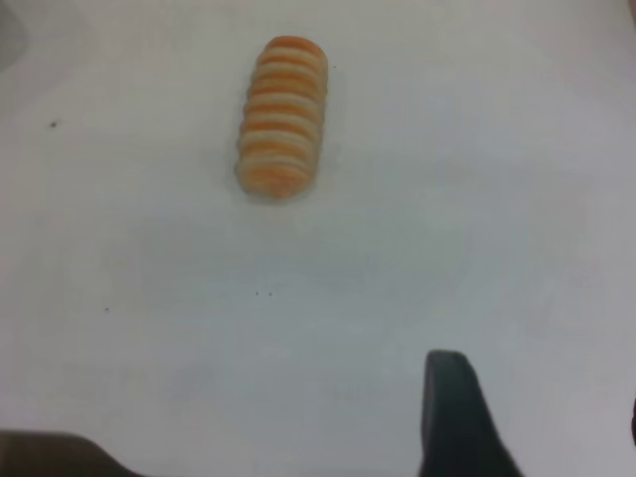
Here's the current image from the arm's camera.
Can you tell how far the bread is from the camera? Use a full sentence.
The bread has a depth from the camera of 462 millimetres.
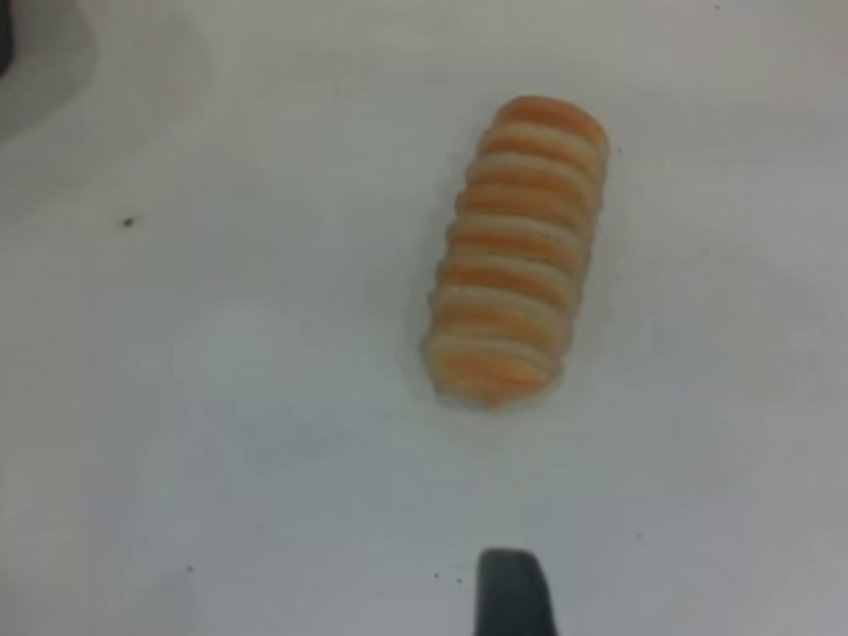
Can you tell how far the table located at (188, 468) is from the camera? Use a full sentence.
The table has a depth from the camera of 429 millimetres.
